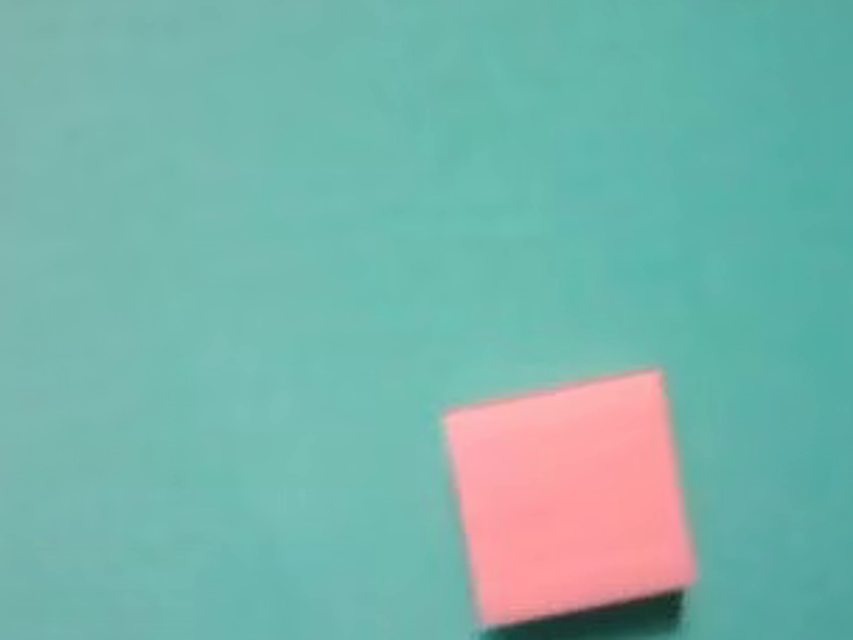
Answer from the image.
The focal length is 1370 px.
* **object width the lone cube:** 3.0 cm
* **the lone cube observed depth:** 18.5 cm
